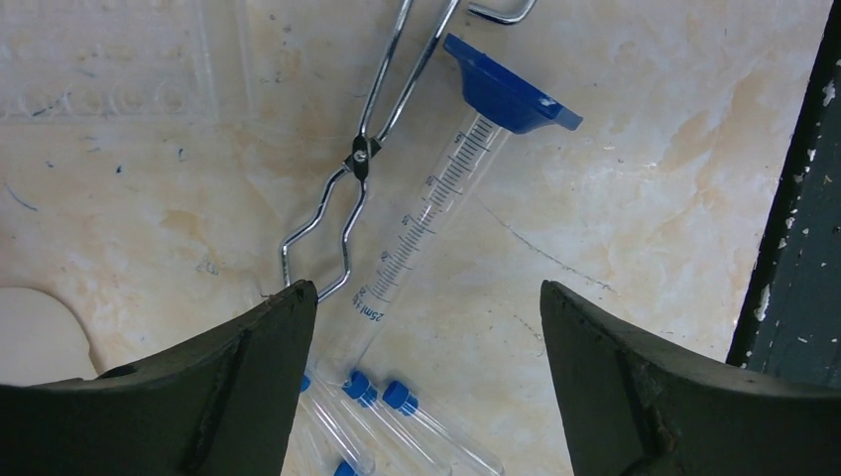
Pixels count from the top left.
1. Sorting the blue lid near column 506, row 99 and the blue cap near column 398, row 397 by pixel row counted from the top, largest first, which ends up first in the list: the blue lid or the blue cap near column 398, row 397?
The blue cap
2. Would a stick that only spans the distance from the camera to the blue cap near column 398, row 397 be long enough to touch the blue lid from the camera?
Yes
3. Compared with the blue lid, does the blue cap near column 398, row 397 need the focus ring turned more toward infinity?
Yes
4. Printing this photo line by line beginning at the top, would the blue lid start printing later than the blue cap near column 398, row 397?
No
